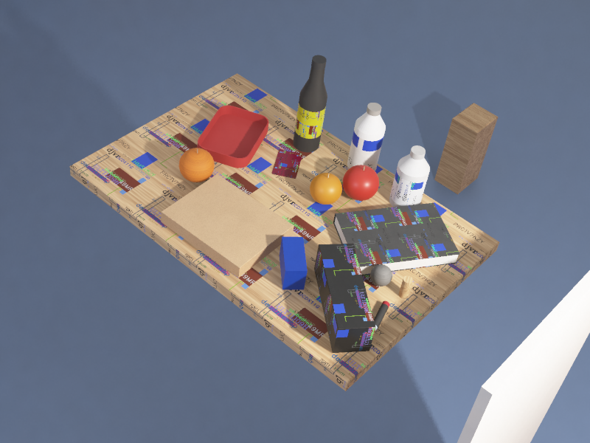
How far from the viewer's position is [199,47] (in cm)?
392.6

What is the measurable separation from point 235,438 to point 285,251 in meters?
1.01

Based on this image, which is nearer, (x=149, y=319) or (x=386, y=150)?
(x=149, y=319)

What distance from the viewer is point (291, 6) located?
4.23 m

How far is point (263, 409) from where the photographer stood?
2.70 metres

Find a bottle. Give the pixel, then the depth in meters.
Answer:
[311,108], 1.998 meters

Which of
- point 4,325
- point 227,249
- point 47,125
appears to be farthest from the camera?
point 47,125

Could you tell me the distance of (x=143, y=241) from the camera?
311.0 centimetres

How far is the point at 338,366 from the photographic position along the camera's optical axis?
5.499ft

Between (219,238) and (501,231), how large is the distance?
5.764ft

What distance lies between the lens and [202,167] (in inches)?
75.96

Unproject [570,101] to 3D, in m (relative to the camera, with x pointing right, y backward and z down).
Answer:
(1.170, -3.953, -0.509)

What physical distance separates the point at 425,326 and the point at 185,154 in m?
1.32

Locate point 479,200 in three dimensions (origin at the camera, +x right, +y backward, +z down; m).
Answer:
(0.681, -3.443, -0.078)

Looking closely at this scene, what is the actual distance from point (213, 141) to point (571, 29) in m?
2.82

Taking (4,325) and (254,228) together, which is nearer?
(254,228)

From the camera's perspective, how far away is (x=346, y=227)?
1.89 meters

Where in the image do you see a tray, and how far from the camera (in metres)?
(234, 136), 2.091 metres

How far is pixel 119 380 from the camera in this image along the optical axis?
2711mm
